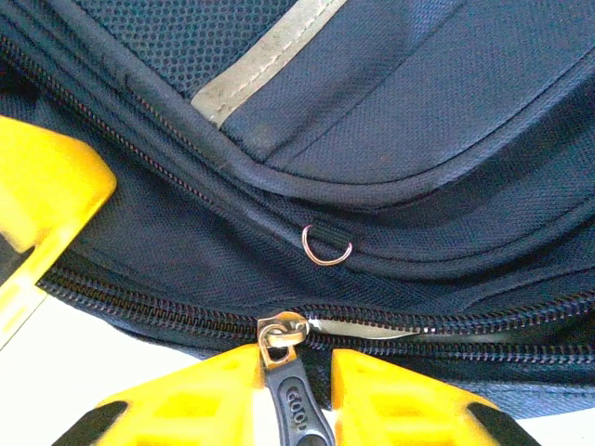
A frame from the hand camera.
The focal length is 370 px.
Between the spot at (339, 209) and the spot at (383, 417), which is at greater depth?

The spot at (339, 209).

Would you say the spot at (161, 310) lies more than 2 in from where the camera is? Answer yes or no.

Yes.

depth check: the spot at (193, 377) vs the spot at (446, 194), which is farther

The spot at (446, 194).

